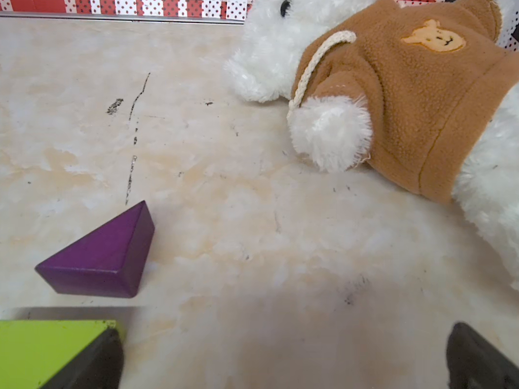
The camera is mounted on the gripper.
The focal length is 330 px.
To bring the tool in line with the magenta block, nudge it left.
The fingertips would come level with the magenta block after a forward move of 0.06 m.
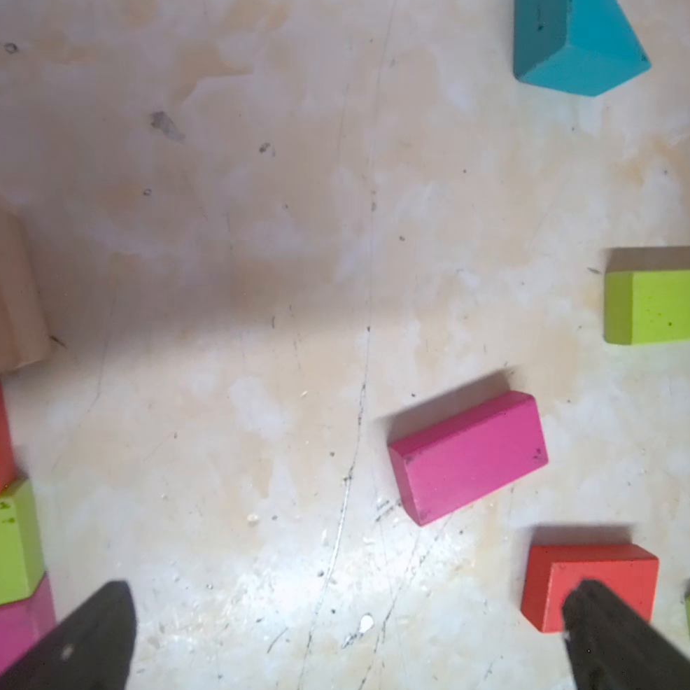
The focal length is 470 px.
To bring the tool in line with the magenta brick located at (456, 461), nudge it right.
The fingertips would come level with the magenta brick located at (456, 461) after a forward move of 0.08 m.
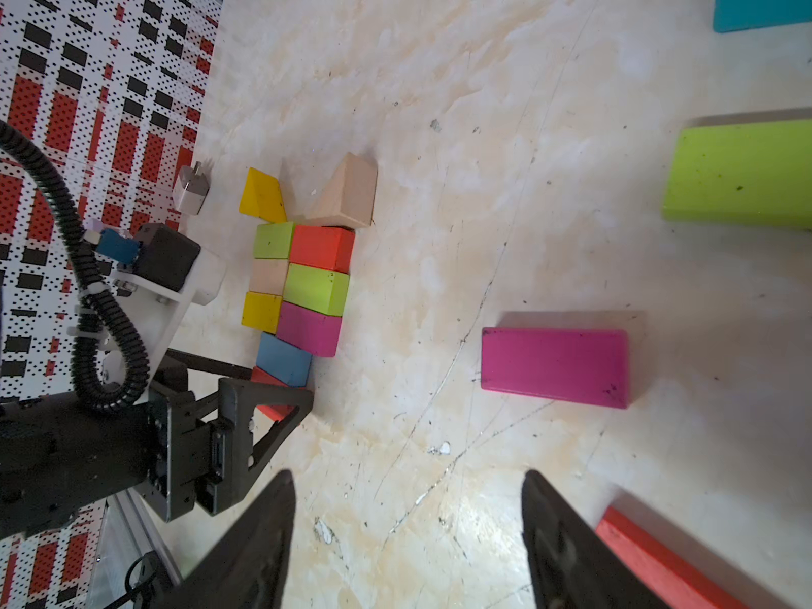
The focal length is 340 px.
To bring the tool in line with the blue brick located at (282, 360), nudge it left.
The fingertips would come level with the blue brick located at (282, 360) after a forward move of 0.16 m.
